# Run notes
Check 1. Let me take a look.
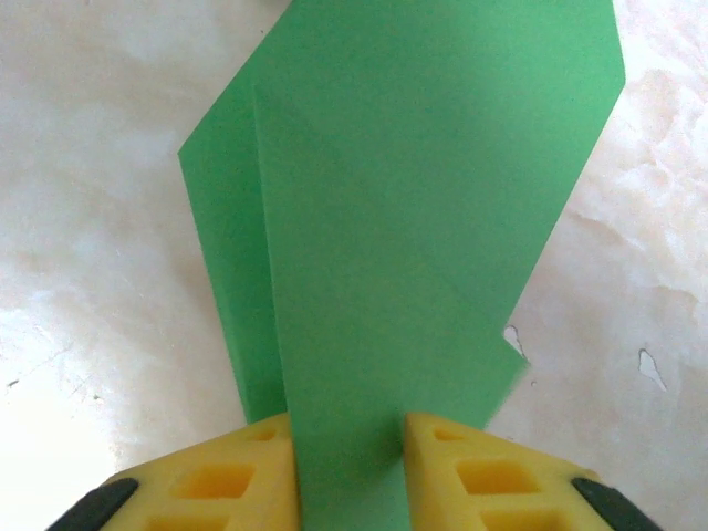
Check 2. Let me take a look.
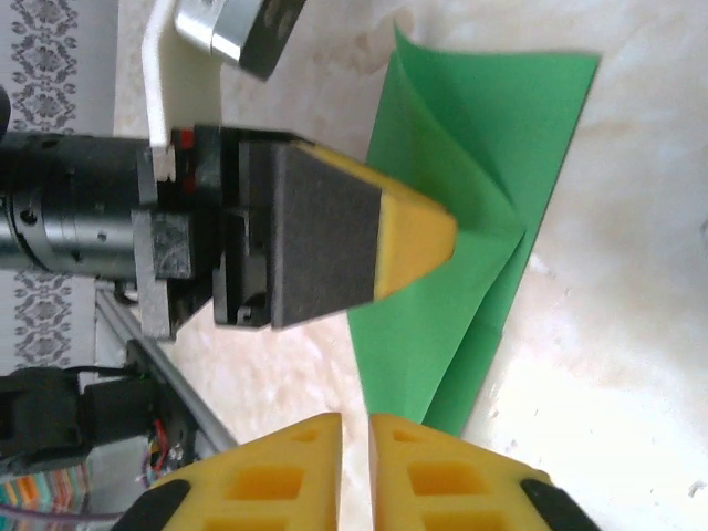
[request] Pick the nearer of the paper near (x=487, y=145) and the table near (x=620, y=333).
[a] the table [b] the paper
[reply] [a] the table
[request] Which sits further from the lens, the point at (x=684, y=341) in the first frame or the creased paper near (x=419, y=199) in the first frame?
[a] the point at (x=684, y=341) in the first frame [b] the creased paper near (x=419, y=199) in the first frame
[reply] [a] the point at (x=684, y=341) in the first frame
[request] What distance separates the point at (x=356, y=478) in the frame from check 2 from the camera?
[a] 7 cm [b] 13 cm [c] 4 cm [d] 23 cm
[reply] [d] 23 cm
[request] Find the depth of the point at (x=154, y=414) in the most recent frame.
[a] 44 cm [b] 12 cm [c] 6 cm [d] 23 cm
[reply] [a] 44 cm
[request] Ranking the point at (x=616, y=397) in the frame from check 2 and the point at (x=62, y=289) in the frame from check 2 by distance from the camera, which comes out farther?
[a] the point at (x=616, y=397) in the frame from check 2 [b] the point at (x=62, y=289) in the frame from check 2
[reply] [b] the point at (x=62, y=289) in the frame from check 2
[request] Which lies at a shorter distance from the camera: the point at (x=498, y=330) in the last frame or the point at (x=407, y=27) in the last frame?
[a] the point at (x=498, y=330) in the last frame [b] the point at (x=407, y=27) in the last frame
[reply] [a] the point at (x=498, y=330) in the last frame
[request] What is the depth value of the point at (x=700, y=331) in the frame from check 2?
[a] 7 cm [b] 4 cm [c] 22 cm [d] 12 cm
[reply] [d] 12 cm
